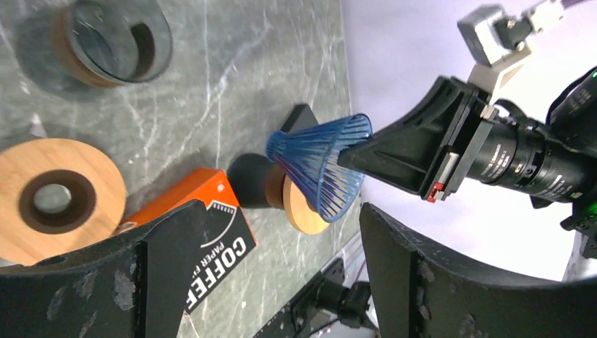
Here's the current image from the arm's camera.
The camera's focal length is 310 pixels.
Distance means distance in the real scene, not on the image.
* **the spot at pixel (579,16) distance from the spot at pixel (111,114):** 28.7in
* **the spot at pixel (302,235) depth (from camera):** 25.4in
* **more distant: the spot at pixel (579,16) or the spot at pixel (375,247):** the spot at pixel (579,16)
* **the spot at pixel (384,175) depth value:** 11.5in
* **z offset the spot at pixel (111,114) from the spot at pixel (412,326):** 10.2in
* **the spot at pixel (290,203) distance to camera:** 14.7in
